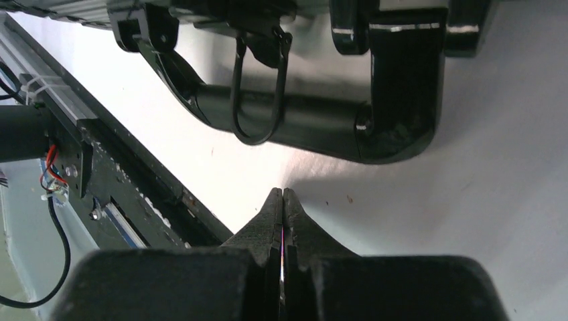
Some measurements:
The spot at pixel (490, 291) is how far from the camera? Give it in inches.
1.2
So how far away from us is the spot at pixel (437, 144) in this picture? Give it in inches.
4.2
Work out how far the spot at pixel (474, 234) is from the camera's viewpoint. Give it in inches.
4.1
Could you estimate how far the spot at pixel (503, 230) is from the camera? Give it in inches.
3.9
